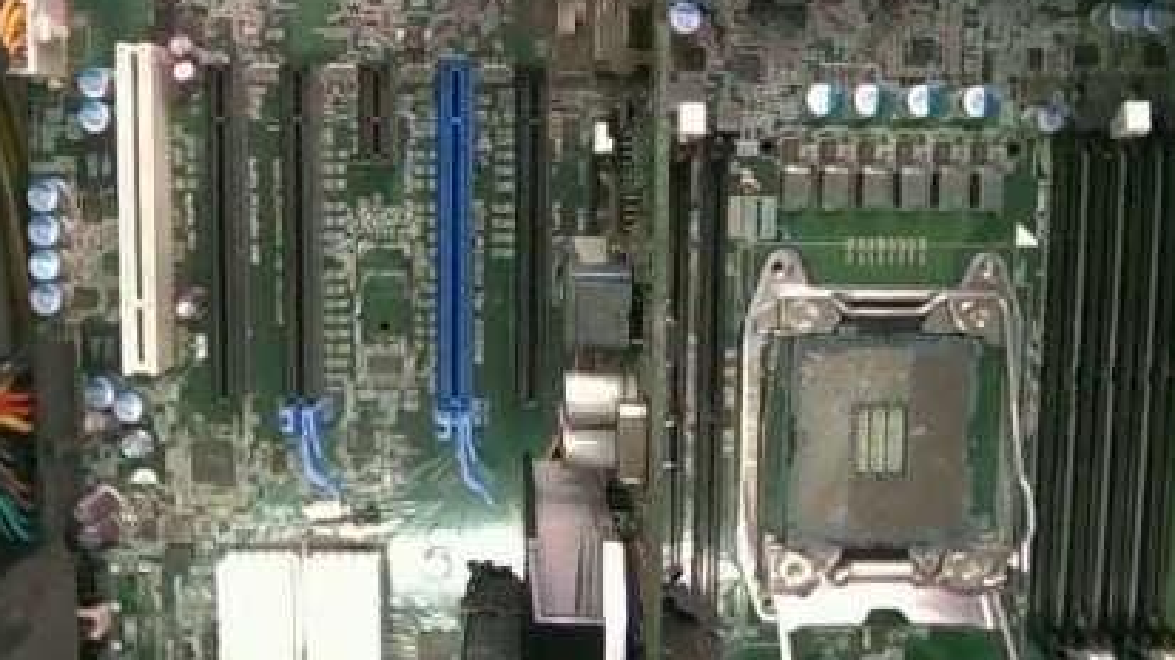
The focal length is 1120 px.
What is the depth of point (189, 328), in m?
0.303
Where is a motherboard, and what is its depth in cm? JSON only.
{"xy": [342, 280], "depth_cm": 30.3}
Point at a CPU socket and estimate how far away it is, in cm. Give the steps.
Location: (874, 479)
Edges: (873, 603), (881, 287)
Size in the image = sqrt((881 - 873)^2 + (603 - 287)^2) = 316 px
Actual size: about 8.6 cm
Depth = focal length * actual size / size in the image = 1120 * 8.6 / 316 = 30.5 cm
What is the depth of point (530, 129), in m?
0.297
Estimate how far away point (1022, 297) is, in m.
0.303
